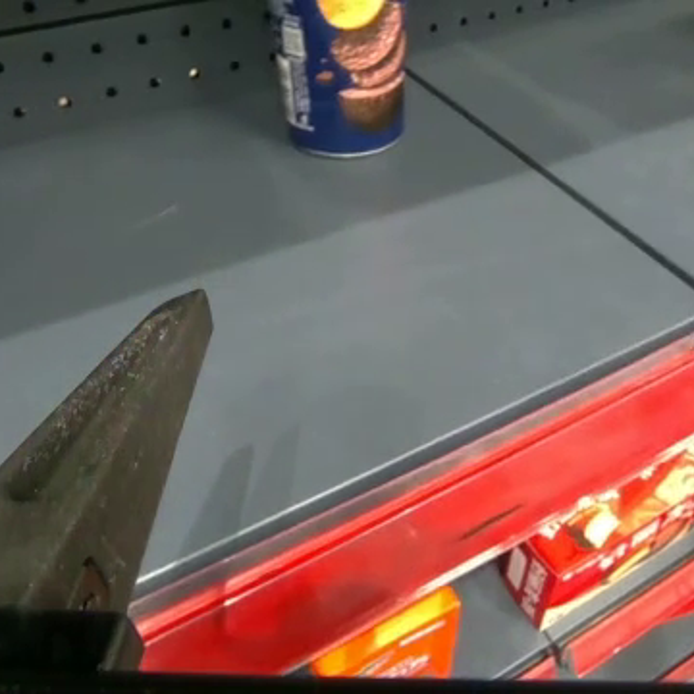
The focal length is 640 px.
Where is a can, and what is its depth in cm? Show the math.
Location: (342, 45)
Edge pixels: (280, 79), (403, 79)
Apparent size = 403 - 280 = 123 px
Physical size ≈ 6.3 cm
Distance from the camera = focal length * physical size / apparent size = 640 * 6.3 / 123 = 32.8 cm
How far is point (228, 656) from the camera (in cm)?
18.3
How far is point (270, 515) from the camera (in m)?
0.19
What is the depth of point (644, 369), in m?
0.23
